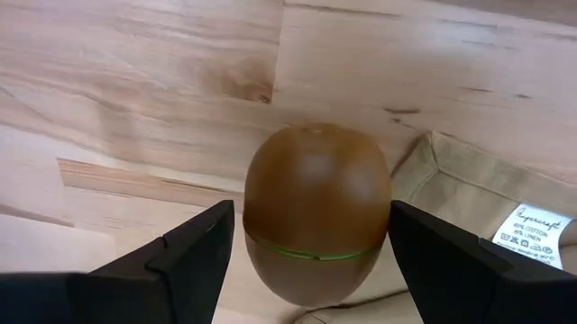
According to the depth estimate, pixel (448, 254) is 2.9 inches from the camera.
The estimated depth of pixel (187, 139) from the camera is 5.1 inches.
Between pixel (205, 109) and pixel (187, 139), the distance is 0.7 inches.
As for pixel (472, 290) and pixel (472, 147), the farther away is pixel (472, 147).
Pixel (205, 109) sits 4.8 inches from the camera.
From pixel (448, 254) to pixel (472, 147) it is 2.5 inches.
